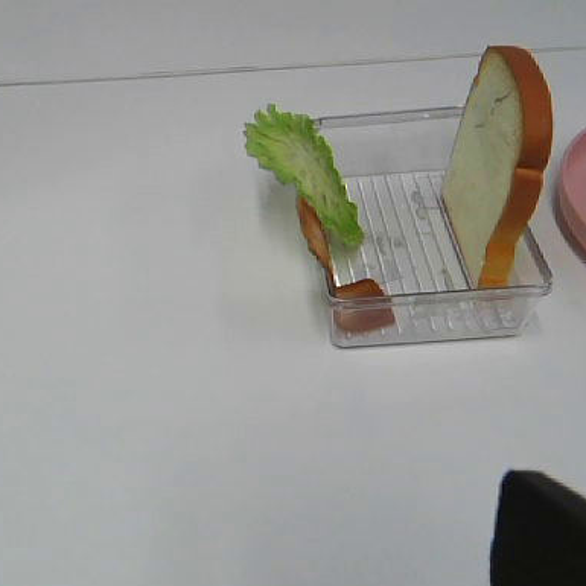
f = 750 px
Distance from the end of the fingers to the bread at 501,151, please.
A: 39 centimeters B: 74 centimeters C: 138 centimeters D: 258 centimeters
A
